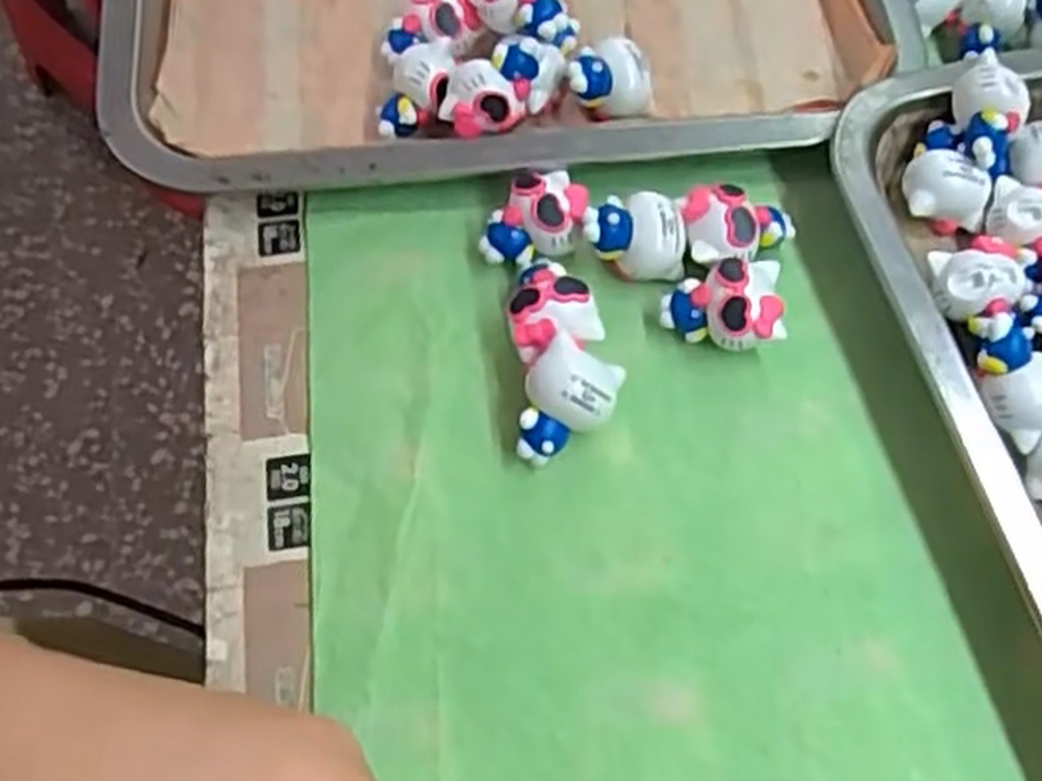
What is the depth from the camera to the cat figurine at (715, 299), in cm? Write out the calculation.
Opposite edges: (659, 306), (785, 306)
Real size parallel to the image plane ≈ 3.7 cm
Apparent size = 785 - 659 = 126 px
Focal length ≈ 1070 px
Distance = focal length * real size / apparent size = 1070 * 3.7 / 126 = 31.4 cm
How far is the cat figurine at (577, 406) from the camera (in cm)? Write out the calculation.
Opposite edges: (594, 354), (523, 461)
Real size parallel to the image plane ≈ 3.5 cm
Apparent size = sqrt((594 - 523)^2 + (461 - 354)^2) = 128 px
Distance = focal length * real size / apparent size = 1070 * 3.5 / 128 = 29.3 cm
